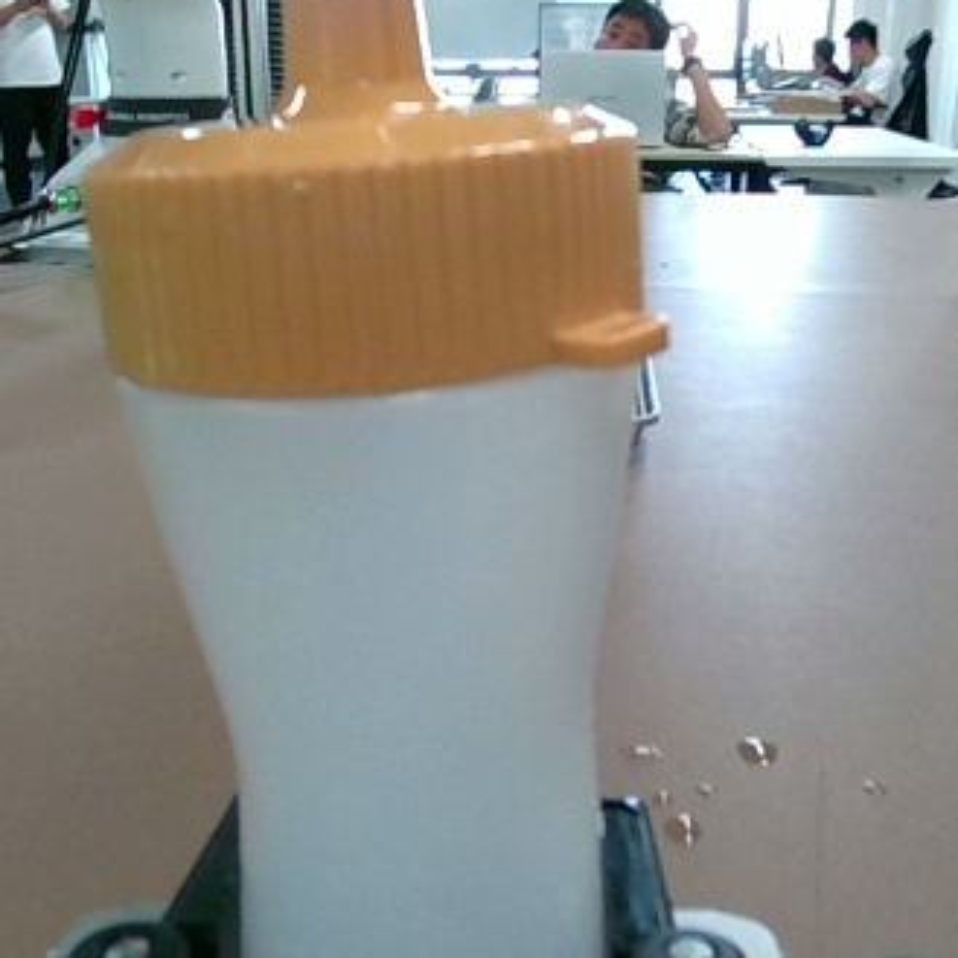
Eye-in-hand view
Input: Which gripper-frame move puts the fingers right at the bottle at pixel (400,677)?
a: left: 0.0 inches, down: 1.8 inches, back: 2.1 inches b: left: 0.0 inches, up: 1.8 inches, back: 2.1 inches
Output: b
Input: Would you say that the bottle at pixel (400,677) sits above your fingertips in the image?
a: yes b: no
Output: a
